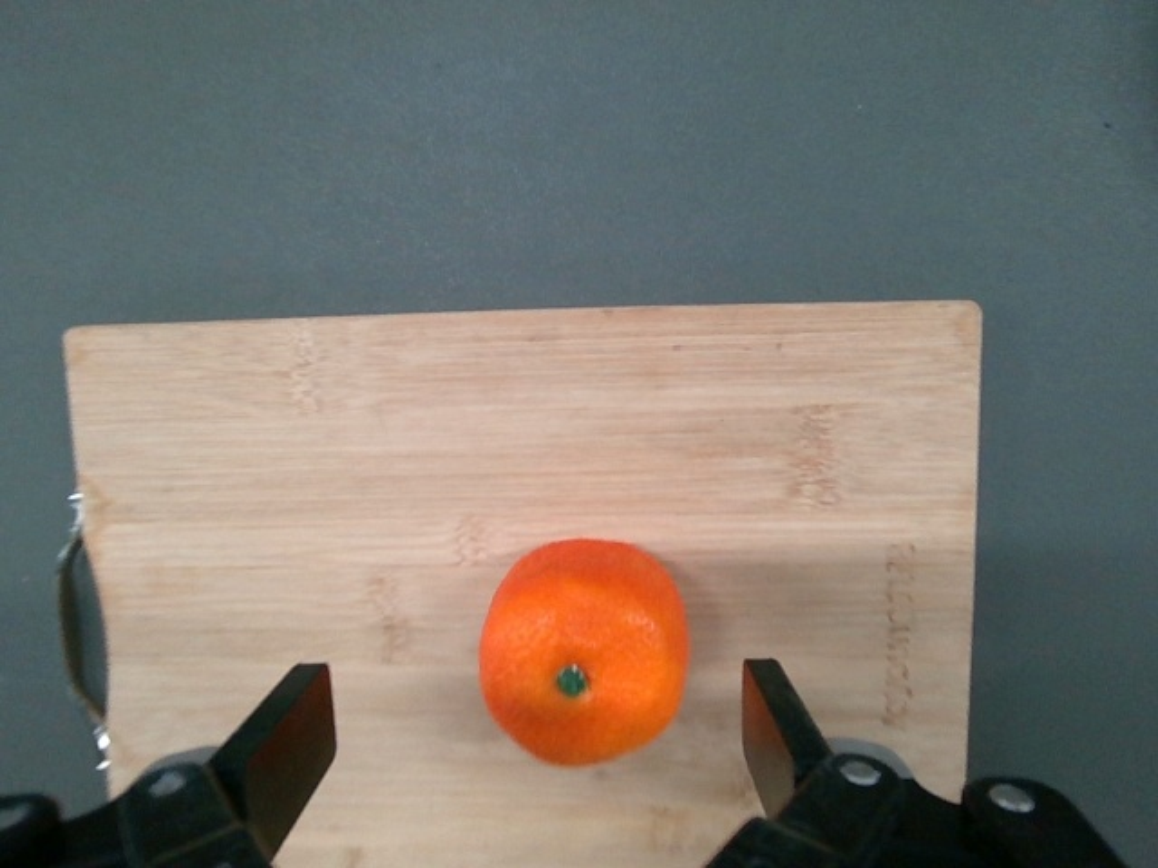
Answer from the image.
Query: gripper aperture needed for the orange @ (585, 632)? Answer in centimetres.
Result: about 6.4 cm
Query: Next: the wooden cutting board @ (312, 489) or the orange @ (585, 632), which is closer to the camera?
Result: the orange
